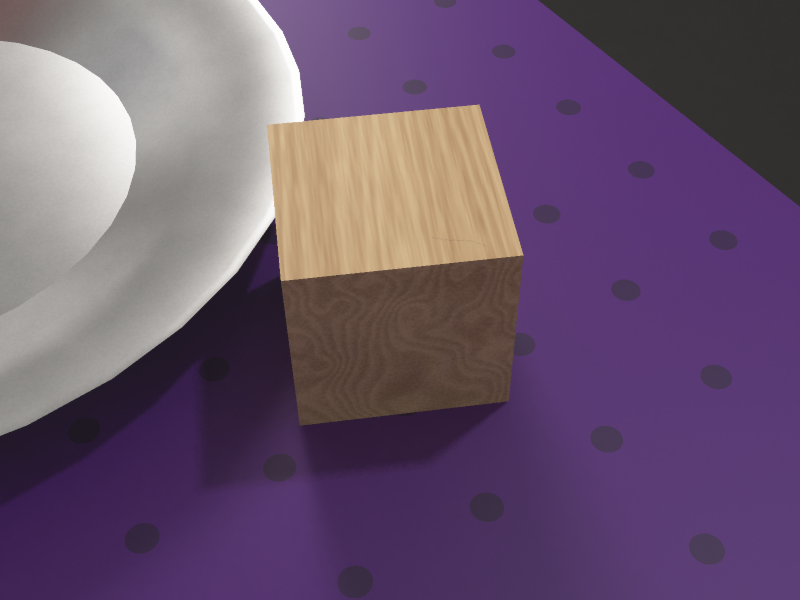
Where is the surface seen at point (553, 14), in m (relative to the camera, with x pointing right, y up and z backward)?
(0.055, 0.102, -0.401)

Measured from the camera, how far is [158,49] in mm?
372

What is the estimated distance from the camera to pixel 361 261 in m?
0.247

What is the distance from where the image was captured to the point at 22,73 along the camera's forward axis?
37.5cm

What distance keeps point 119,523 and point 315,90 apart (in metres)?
0.168

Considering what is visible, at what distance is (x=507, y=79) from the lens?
37.7 centimetres

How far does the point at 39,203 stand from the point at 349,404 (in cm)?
12.1

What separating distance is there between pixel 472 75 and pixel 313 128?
0.379 ft

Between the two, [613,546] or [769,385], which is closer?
[613,546]

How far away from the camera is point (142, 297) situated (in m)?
0.292

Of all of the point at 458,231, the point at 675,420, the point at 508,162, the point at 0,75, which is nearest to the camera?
the point at 458,231

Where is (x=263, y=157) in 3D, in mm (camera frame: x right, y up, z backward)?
(-39, 41, -323)

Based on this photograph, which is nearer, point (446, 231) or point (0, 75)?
point (446, 231)

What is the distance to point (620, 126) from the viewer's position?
360mm

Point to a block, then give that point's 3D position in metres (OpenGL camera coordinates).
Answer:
(394, 263), at (-0.001, 0.008, -0.246)

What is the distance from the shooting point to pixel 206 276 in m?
0.290

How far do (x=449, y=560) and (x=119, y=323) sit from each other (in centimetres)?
10.2

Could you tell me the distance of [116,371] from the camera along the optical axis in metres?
0.267
